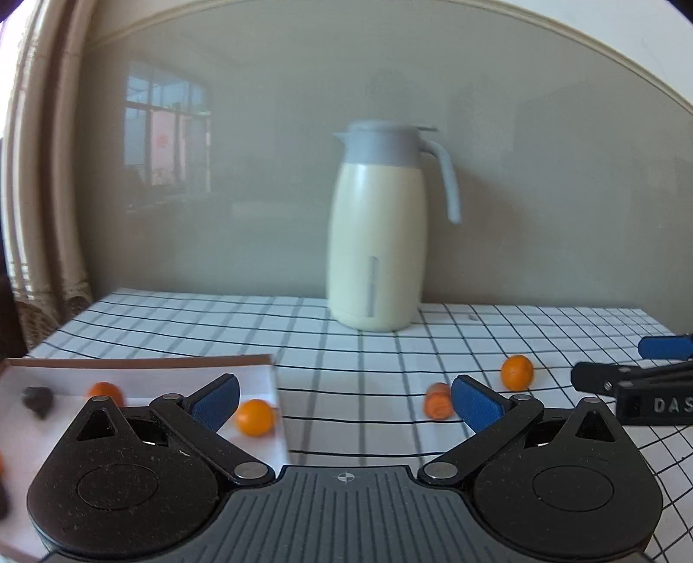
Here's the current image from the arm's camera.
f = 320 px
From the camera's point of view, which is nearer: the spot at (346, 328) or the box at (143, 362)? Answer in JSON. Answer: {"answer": "box at (143, 362)"}
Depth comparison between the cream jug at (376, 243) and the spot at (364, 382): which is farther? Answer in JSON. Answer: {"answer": "cream jug at (376, 243)"}
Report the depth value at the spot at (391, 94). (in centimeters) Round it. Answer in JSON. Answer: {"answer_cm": 44}
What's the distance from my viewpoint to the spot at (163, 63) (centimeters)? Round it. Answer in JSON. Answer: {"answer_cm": 41}
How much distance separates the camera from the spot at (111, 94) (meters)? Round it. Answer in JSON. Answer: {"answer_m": 0.42}
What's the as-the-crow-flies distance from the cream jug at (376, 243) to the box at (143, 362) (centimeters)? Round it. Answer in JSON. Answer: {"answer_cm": 29}
